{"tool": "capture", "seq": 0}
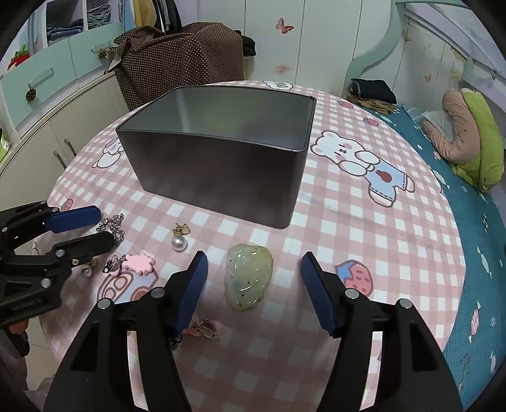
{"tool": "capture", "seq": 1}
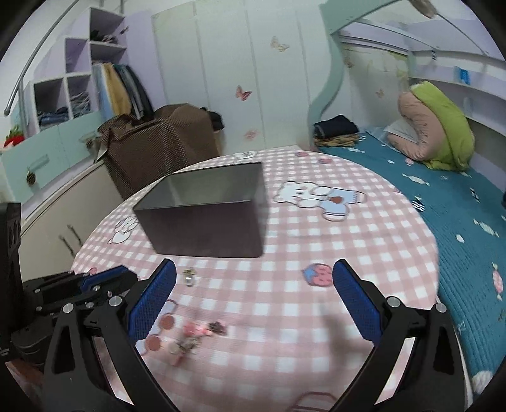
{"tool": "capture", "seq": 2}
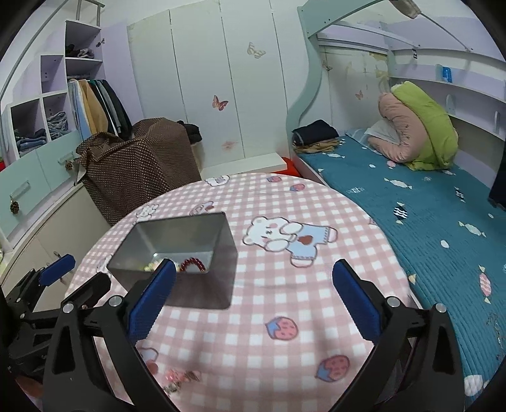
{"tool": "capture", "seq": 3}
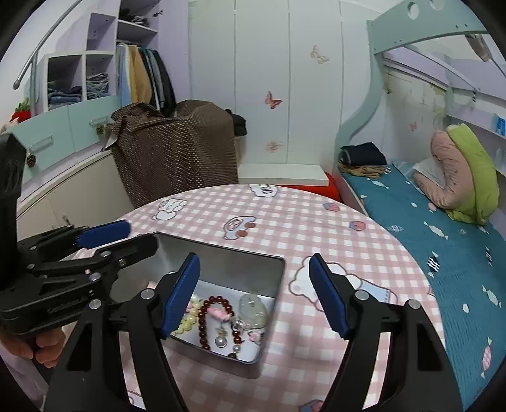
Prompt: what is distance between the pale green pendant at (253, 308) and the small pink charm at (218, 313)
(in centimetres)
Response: 3.7 centimeters

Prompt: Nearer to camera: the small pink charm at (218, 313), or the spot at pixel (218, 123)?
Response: It's the small pink charm at (218, 313).

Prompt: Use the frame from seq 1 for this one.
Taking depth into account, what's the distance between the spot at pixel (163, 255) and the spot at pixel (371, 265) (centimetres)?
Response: Straight line: 23.6 centimeters.

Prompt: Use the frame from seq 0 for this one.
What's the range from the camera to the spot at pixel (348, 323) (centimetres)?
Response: 5.7 centimeters, roughly.

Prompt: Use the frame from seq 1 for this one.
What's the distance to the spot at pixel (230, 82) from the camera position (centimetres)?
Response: Roughly 128.6 centimeters from the viewpoint.

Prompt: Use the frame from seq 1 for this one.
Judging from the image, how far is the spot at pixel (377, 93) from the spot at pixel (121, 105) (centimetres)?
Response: Estimated: 201.4 centimeters.

